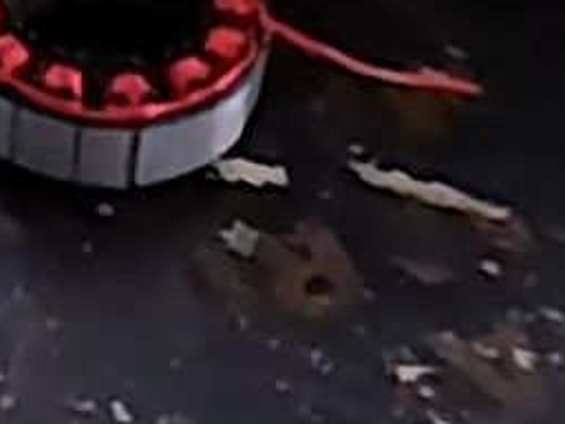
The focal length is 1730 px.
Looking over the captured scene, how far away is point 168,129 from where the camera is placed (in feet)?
1.466

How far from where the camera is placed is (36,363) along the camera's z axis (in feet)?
1.387

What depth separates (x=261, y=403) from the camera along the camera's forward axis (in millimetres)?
424

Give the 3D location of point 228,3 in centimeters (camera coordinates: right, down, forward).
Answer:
(-1.5, -5.6, 46.9)

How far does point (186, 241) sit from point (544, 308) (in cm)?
9.5

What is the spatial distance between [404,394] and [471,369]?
1.9 centimetres

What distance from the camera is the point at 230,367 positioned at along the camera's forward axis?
42.9 cm

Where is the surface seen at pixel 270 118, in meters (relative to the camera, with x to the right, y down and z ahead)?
(-0.004, -0.027, 0.491)

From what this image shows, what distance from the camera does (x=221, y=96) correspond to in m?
0.450

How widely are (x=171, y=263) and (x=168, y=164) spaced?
26 mm

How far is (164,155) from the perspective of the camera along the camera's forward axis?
450mm

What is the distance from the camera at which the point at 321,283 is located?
17.83 inches

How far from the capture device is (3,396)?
0.414 m

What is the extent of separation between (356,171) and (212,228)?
0.049 meters

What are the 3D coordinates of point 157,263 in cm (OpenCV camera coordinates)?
(-3.2, 1.4, 44.9)

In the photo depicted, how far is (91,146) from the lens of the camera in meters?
0.441
